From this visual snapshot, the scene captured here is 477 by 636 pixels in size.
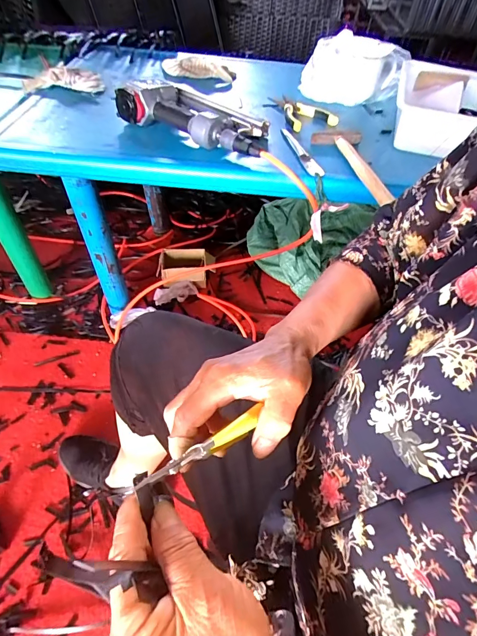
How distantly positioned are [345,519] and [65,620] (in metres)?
0.642

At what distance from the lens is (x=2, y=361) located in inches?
36.38

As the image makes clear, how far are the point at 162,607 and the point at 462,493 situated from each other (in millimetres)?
143

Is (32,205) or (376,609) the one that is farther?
(32,205)

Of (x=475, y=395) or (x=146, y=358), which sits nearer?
(x=475, y=395)

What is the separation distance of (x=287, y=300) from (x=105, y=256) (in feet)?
1.784

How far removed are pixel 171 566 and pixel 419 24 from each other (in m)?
1.778

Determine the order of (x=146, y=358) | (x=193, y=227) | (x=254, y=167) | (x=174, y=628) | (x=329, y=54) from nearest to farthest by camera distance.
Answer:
(x=174, y=628) < (x=146, y=358) < (x=254, y=167) < (x=329, y=54) < (x=193, y=227)

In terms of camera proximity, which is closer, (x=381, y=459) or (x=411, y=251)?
(x=381, y=459)

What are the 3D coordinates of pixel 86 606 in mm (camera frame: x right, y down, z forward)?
(-256, 487, 618)

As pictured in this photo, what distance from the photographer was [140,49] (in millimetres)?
996

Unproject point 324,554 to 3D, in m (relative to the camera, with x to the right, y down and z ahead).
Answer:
(0.053, 0.145, 0.225)

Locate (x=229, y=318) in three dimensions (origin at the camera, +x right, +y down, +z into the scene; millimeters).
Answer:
(-24, 2, 1038)

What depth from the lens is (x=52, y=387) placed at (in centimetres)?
88.1

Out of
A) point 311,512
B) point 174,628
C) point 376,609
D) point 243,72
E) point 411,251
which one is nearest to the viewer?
point 174,628

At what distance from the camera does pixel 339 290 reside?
12.93 inches

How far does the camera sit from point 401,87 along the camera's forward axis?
2.118 feet

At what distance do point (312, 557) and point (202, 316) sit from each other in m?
0.867

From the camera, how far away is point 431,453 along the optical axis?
0.585 feet

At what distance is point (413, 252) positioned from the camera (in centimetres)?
31.3

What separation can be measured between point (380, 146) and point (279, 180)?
0.800 feet

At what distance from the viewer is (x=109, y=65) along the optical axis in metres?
0.952

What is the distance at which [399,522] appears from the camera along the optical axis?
0.183 metres
